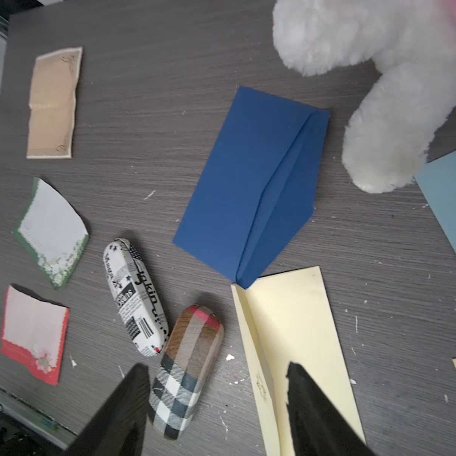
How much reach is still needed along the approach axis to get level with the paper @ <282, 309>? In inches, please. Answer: Roughly 6.7 in
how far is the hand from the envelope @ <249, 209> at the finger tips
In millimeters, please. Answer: Roughly 246 mm
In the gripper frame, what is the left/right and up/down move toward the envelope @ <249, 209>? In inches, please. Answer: Right: 1.3 in, then down: 1.4 in
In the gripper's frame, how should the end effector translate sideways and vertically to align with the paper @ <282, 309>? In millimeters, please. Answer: Right: 70 mm, then down: 127 mm
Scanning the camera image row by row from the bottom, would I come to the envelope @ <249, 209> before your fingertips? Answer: No
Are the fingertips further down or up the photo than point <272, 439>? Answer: Up
